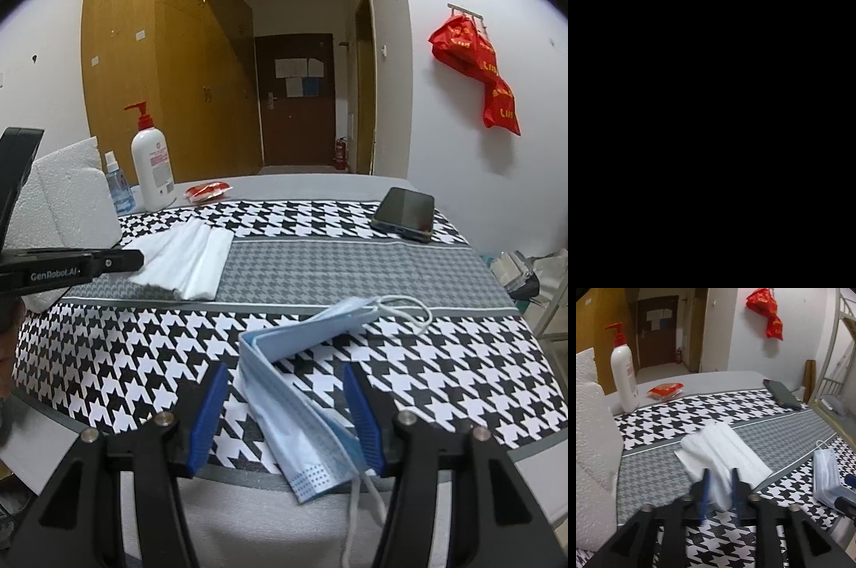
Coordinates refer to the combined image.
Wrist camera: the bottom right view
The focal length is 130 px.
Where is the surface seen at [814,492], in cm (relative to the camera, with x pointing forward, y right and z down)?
(13.6, 14.2, 9.1)

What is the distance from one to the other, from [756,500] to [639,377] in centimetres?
315.5

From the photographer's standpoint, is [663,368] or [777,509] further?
[663,368]

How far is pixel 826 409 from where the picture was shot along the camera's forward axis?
96.1 centimetres

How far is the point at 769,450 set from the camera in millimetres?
198

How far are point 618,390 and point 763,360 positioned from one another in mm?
1498

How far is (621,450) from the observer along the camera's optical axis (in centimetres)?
16.6

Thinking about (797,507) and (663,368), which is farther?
(663,368)

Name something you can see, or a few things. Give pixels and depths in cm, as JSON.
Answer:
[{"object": "pump bottle", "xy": [623, 374], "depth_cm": 19.3}, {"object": "houndstooth cloth", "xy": [680, 419], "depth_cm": 24.1}, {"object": "red packet", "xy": [665, 390], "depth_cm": 27.8}]

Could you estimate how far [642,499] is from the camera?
126 millimetres

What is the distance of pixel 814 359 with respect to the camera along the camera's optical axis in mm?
1522

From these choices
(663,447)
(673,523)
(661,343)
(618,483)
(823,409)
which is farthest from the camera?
(661,343)

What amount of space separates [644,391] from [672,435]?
0.209m

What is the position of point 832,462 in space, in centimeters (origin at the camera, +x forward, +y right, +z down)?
(14.3, 18.3, 5.0)

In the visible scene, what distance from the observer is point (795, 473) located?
0.165 metres

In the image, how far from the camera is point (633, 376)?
236 millimetres

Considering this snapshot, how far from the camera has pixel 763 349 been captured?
1204 millimetres

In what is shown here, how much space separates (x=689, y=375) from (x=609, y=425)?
1.088ft
